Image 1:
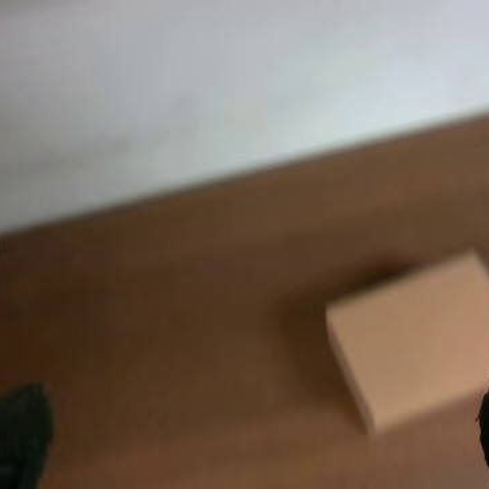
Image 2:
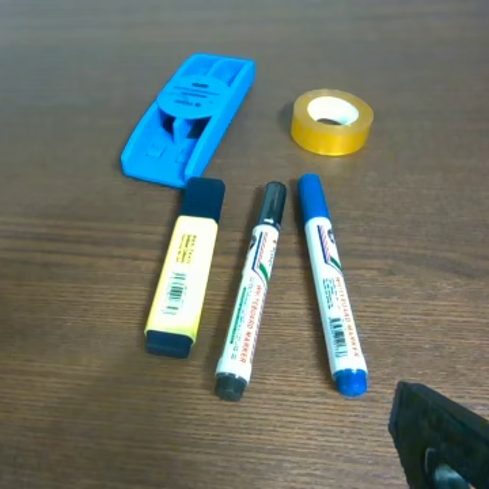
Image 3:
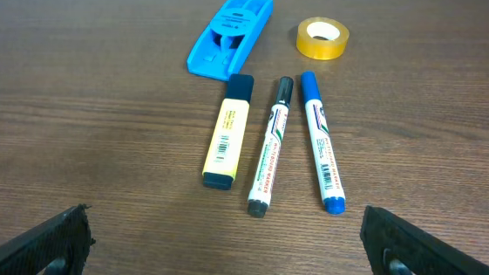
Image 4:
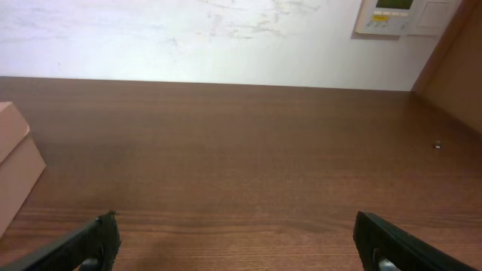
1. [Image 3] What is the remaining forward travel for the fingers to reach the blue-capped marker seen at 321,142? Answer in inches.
Estimated 5.1 inches.
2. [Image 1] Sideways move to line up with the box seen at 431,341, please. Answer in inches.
My estimate is 7.0 inches right.
